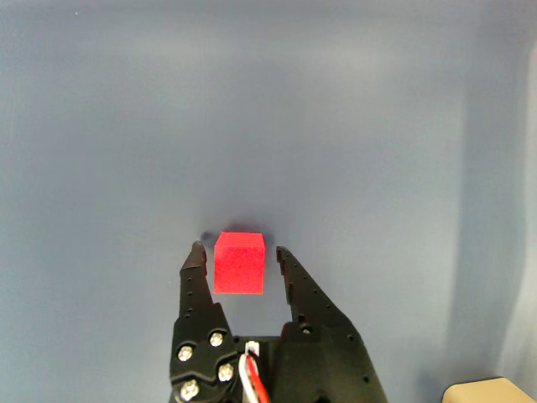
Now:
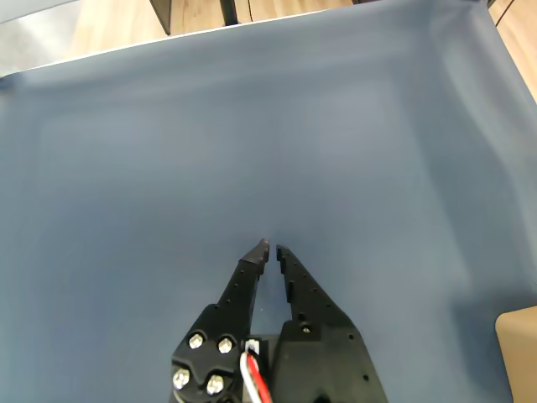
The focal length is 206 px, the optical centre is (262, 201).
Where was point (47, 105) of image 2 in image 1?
out of view
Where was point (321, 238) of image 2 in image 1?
[320, 261]
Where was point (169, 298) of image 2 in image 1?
[144, 297]
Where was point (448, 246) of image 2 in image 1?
[443, 289]
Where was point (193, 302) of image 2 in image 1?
[171, 305]
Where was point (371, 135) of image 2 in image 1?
[415, 146]
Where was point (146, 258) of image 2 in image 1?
[116, 250]
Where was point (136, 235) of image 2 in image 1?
[101, 221]
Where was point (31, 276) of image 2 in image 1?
out of view
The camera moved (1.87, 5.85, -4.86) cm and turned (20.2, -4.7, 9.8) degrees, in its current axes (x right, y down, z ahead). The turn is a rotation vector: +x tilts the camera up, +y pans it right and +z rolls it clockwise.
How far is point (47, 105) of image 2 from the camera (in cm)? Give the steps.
In image 1: out of view, so can't triangulate
Estimated depth: about 25.7 cm
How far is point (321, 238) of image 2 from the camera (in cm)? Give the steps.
In image 1: (320, 261)
Lens distortion: small
Corrected for the turn = (320, 261) rotated by (-20.2, 4.7, -9.8) degrees = (370, 340)
Disparity in y = 340 - 238 = 102 px
Pixels from centre = 340 - 201 = 139 px
Depth = (focal length * move down - pixels from centre * move ahead) / disparity = (206 * 5.85 - 139 * (-4.86)) / 102 = (1205.1 - (-675.54)) / 102 = 1880.64 / 102 = 18.4 cm
